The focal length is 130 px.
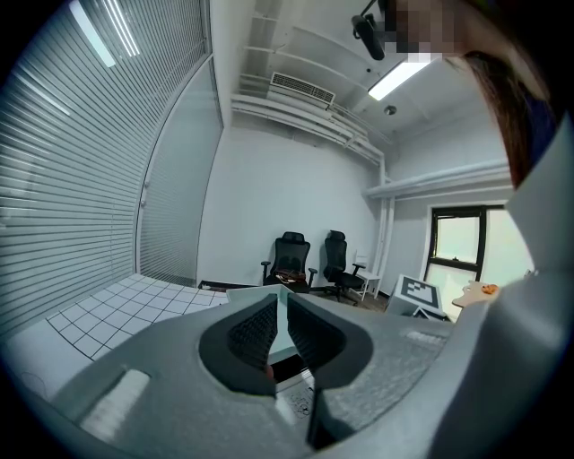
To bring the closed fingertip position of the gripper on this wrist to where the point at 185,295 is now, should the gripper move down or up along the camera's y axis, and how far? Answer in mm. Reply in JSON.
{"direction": "down", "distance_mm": 214}

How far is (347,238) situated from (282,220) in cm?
125.3

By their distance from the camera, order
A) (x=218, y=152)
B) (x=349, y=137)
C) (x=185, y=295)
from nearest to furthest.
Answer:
(x=185, y=295) < (x=218, y=152) < (x=349, y=137)

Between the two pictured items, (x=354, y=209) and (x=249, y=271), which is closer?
(x=249, y=271)

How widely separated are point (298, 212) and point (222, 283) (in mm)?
1563

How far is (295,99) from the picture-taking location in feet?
4.80

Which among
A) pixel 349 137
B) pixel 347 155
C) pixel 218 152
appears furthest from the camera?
pixel 347 155

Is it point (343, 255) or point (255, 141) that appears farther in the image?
point (343, 255)

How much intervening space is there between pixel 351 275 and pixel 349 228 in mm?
856

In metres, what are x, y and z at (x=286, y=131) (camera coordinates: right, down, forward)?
(0.030, -1.634, 2.054)

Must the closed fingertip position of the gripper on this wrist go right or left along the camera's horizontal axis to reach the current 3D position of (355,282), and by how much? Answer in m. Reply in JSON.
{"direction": "right", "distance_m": 1.010}

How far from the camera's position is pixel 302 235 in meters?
1.96

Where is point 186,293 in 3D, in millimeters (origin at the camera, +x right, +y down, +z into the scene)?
(-391, 268, 438)

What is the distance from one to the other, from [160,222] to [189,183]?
514 mm

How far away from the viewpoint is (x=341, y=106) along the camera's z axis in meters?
1.80

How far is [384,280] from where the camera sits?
6.945ft

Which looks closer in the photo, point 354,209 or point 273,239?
point 273,239

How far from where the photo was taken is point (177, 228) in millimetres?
958

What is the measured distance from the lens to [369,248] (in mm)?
2501

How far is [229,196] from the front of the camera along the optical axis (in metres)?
1.81

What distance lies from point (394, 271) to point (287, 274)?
197.2 cm

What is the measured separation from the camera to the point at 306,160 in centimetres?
213.5

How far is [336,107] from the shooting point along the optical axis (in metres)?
1.66

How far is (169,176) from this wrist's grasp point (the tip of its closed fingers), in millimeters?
1087

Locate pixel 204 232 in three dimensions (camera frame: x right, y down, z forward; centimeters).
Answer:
(-104.2, 8.1, 160.5)

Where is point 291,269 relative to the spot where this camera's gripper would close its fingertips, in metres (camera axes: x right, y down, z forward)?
(0.076, 0.529, 1.673)

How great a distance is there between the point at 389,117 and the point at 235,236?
130.58 inches
